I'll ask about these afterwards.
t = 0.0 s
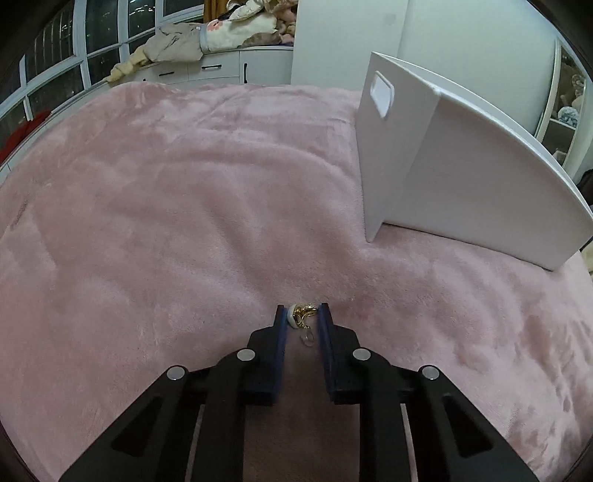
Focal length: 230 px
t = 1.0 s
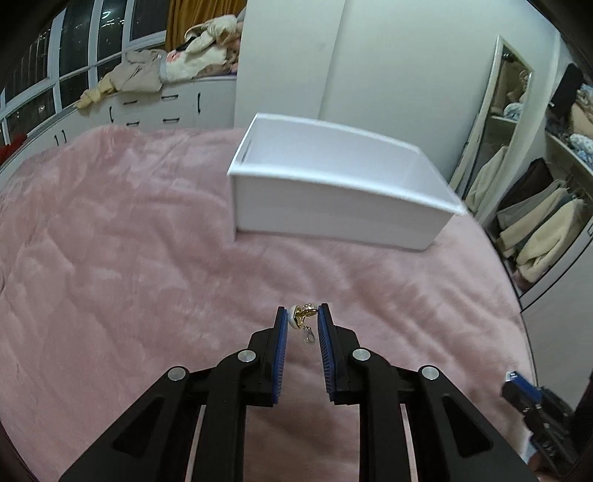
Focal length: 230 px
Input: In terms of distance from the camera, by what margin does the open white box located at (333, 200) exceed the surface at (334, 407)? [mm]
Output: 65
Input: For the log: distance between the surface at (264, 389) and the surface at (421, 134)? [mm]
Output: 1330
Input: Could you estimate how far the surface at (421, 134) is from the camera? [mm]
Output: 976
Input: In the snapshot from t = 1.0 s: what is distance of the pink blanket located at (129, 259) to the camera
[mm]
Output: 228
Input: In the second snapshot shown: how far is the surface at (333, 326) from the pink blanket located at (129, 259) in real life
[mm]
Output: 263
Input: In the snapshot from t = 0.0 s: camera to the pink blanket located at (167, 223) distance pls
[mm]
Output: 136
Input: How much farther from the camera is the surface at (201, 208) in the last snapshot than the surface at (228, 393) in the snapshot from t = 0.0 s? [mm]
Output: 234
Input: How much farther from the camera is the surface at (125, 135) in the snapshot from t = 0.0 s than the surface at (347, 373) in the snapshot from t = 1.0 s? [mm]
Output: 112
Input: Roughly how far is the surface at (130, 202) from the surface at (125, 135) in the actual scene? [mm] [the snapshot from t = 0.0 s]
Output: 130
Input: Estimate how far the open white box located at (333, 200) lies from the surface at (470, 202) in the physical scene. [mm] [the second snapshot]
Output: 1964
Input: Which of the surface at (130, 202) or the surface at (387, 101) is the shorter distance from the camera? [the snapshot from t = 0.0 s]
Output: surface at (387, 101)
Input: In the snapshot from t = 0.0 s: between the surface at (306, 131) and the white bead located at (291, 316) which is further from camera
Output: surface at (306, 131)
